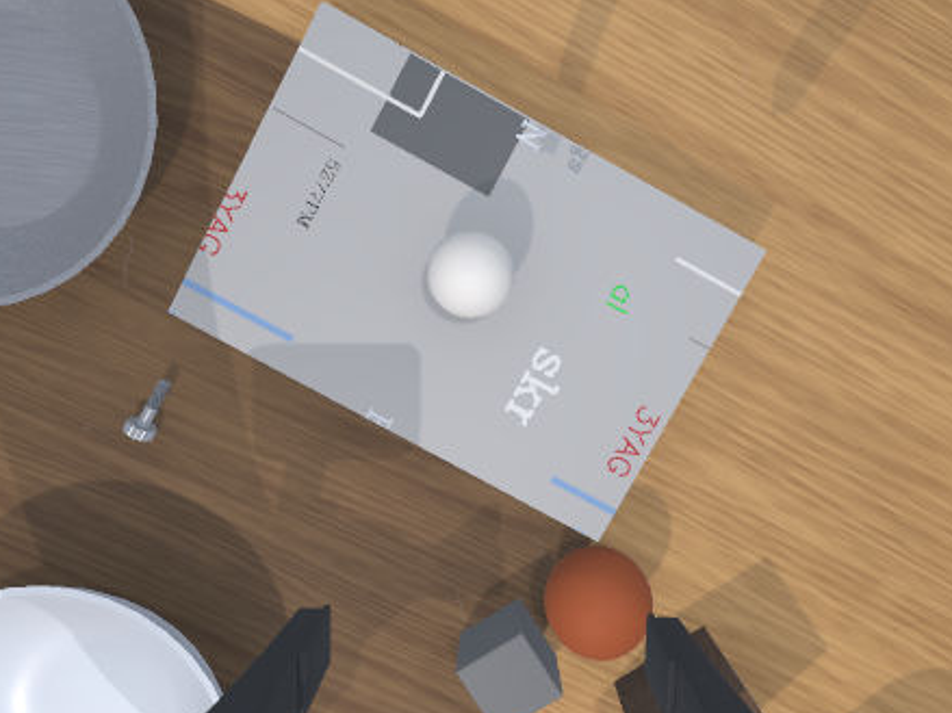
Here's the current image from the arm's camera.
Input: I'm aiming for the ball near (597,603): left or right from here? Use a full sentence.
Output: Measured against the claw, the ball near (597,603) lies right.
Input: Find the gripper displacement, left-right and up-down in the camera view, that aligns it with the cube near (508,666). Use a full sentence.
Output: The alignment correction needed for the cube near (508,666) in the end effector's frame is 6 mm right and 78 mm down.
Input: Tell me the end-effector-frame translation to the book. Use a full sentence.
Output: The three-part move needed to put the fingertips on the book is 46 mm left, 56 mm up and 127 mm forward.
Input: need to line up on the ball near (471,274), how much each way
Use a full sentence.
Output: For a straight-on approach to the ball near (471,274), shift the end effector 7 mm left and 72 mm up.
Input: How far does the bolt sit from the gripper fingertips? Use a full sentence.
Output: Distance from the claw tips to the bolt is estimated at 202 mm.
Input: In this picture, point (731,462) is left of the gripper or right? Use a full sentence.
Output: The side of the gripper that point (731,462) is on is the right.
